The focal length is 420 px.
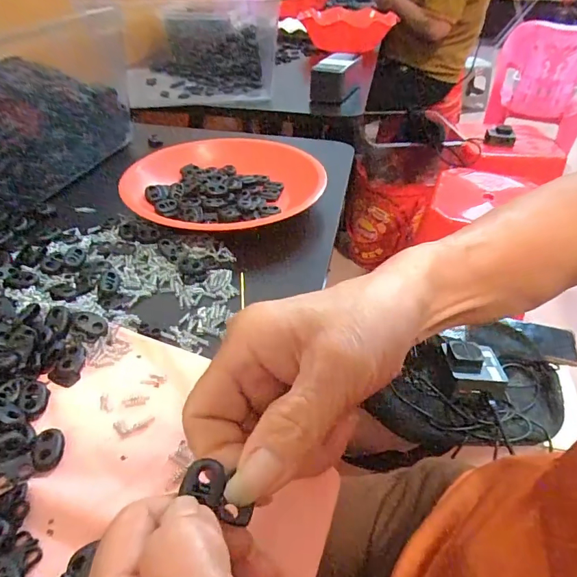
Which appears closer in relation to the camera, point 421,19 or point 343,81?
point 343,81

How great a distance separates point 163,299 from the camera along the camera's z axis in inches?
12.40

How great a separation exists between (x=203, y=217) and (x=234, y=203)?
0.123 ft

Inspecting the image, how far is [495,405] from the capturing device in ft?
1.83

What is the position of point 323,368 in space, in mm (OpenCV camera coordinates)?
(13, 30, 157)

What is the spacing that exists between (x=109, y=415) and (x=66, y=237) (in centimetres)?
19.9

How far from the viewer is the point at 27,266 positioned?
1.066 ft

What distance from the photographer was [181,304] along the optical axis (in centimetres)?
30.7

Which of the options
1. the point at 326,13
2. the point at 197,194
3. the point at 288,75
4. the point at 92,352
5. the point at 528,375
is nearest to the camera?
the point at 92,352

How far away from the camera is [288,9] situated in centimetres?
109.8

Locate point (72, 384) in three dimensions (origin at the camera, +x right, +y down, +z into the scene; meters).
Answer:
(-0.128, 0.057, 0.252)

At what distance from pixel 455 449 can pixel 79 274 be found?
478mm

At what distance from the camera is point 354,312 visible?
0.17 meters

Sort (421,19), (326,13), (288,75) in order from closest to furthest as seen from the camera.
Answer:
1. (288,75)
2. (326,13)
3. (421,19)

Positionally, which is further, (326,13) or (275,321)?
(326,13)

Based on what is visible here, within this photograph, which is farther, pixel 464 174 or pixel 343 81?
pixel 464 174

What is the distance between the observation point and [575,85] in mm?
1899

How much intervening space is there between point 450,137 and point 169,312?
46.47 inches

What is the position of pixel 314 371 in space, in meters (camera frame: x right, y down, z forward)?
(0.010, 0.031, 0.157)

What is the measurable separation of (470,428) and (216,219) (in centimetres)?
42.0

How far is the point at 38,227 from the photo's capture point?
0.38 metres

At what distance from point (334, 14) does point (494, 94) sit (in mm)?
1478

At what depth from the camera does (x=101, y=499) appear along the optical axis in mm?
201
